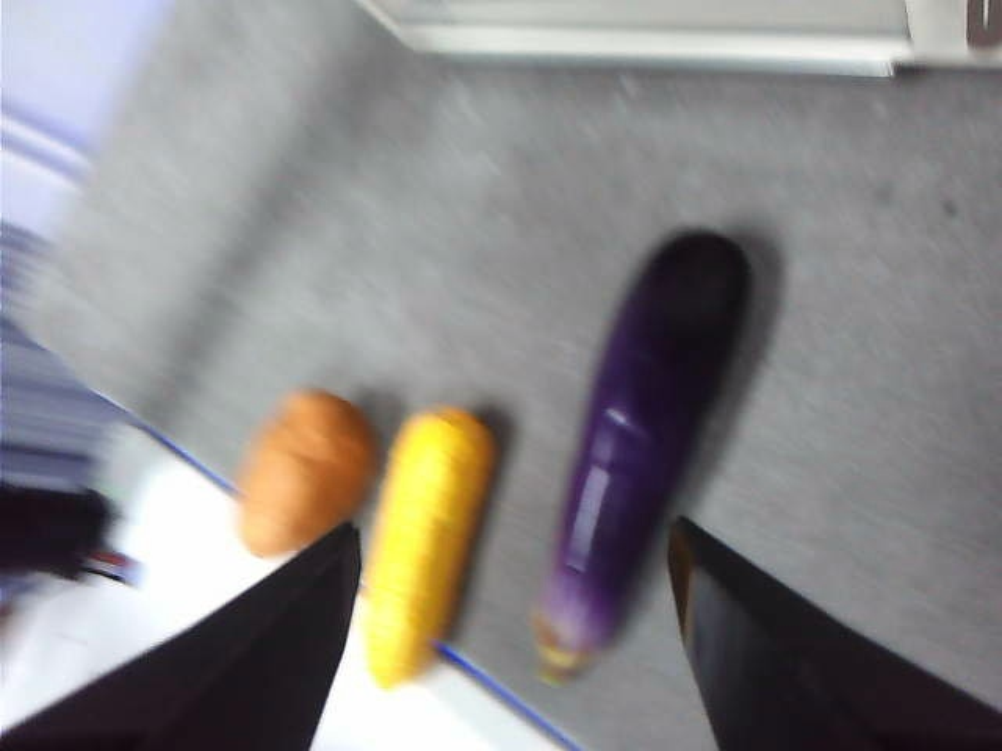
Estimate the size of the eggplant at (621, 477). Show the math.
Actual size ≈ 20.9 cm
Endpoints: (548, 681), (710, 234)
Size in the image = √((710 − 548)² + (681 − 234)²) = 475 px
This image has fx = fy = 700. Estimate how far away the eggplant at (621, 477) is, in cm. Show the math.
Distance = focal length × actual size ÷ size in the image = 700 × 20.9 ÷ 475 = 30.8 cm
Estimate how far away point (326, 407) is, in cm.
38.1
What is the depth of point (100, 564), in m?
0.502
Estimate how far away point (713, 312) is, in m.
0.288
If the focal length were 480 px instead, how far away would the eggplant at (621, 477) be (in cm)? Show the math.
Distance = focal length × actual size ÷ size in the image = 480 × 20.9 ÷ 475 = 21.1 cm
